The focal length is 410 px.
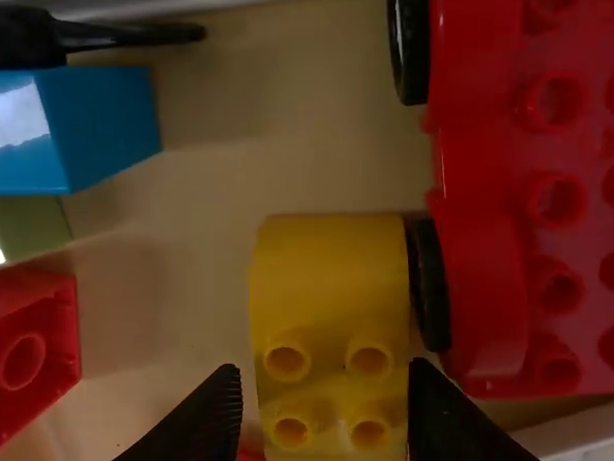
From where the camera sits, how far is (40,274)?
0.358ft

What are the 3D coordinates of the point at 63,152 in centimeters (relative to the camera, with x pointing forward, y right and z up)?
(6.7, -3.9, 1.3)

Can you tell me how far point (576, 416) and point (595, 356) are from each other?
0.128 ft

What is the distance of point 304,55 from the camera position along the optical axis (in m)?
0.088

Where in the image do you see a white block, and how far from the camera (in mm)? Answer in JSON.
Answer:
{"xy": [604, 456], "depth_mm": 87}

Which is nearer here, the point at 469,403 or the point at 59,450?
the point at 469,403

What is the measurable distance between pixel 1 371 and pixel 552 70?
12.4 centimetres

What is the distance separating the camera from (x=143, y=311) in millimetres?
110

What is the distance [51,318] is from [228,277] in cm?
4.7

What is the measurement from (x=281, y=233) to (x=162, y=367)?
56mm

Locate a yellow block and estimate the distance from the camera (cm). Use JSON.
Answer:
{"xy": [328, 296], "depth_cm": 7.7}

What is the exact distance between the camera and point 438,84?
6.4 cm

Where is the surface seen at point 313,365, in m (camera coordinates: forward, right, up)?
(0.080, 0.001, -0.027)

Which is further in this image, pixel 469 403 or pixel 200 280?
pixel 200 280

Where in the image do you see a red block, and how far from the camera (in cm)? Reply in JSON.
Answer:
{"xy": [23, 358], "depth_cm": 10.0}

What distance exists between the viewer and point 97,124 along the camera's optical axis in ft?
0.247

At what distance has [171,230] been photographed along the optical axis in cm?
10.3

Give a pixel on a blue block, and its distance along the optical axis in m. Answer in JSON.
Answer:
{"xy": [100, 125], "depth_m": 0.076}

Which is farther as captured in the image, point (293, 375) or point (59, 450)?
point (59, 450)

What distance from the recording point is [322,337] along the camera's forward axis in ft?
0.257

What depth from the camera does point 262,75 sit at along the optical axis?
0.091 meters
